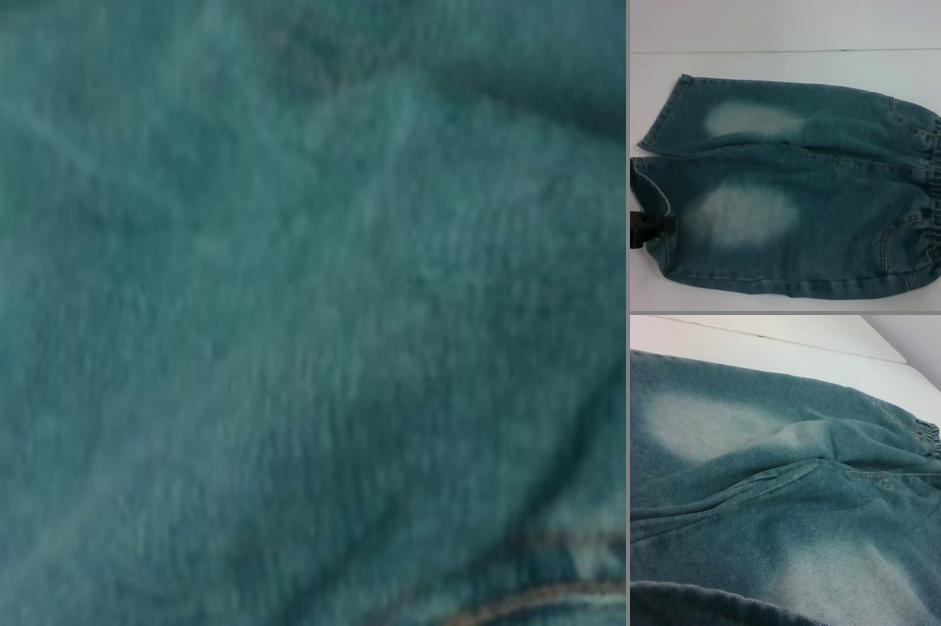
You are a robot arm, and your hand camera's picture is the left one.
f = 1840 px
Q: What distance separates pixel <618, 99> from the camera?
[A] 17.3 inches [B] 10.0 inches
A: B
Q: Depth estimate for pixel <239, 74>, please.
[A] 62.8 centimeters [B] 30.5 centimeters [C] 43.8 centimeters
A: B
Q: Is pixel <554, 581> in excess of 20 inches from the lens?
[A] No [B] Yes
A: A
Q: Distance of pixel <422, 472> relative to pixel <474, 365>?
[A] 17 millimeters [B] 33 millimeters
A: A
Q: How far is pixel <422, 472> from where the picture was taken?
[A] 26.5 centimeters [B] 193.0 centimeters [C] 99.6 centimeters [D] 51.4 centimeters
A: A
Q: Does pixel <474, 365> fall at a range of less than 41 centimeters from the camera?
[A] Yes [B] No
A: A
